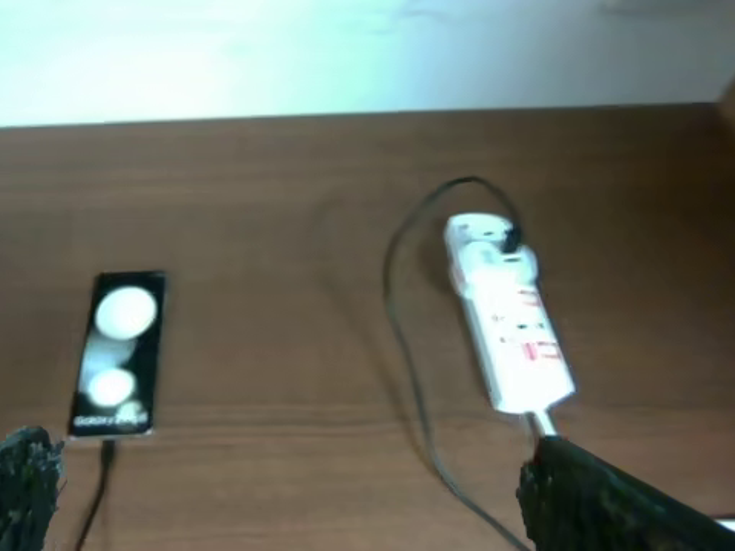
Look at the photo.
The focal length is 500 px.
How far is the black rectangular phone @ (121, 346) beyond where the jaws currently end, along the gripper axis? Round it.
0.31 m.
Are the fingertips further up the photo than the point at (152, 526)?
Yes.
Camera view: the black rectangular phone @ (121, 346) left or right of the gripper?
Left.
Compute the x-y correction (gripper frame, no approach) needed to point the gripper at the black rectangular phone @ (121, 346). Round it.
0.16 m to the left, 0.18 m down.
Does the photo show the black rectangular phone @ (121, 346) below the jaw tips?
No.
